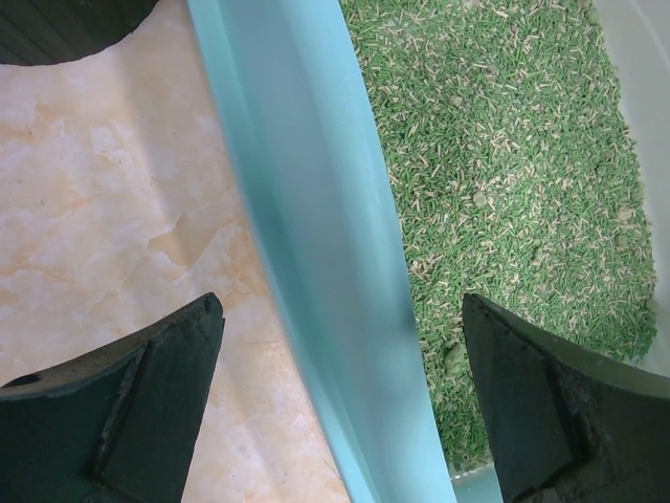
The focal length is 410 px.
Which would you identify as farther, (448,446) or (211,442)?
(448,446)

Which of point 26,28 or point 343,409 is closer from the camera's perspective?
point 343,409

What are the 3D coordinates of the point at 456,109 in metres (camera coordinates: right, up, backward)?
(0.079, 0.097, -0.277)

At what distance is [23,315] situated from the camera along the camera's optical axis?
24.3 cm

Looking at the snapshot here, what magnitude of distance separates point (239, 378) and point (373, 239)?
0.181 metres

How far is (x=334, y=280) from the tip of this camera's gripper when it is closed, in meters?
0.011

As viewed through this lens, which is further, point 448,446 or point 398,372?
point 448,446

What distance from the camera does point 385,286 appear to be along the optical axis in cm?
13.8

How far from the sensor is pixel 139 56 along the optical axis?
25.9 cm

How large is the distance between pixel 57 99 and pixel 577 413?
305 millimetres

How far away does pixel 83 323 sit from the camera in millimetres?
250

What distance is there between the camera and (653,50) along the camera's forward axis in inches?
11.95

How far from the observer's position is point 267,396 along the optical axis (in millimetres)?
275

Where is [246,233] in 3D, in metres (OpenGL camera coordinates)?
(-0.063, 0.013, -0.273)

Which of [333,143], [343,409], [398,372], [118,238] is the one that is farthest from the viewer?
[118,238]

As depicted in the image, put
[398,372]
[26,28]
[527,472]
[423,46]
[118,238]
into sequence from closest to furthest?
[527,472] → [398,372] → [26,28] → [118,238] → [423,46]

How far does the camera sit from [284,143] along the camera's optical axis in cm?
15.6

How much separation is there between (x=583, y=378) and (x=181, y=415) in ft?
0.323

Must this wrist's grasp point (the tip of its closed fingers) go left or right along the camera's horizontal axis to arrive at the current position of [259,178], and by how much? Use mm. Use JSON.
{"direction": "left", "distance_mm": 37}

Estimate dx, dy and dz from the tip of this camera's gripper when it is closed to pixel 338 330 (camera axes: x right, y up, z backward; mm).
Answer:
(-2, -12, -16)

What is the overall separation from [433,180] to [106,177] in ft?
0.694

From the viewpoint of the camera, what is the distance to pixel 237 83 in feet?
0.589

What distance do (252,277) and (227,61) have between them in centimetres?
13.8

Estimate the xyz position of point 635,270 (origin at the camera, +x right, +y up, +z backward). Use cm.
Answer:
(24.1, -1.5, -32.9)

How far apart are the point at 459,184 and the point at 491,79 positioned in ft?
0.269

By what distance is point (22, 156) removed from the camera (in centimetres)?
24.4

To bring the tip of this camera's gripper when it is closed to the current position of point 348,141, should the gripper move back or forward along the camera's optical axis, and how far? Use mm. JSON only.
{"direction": "back", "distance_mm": 23}
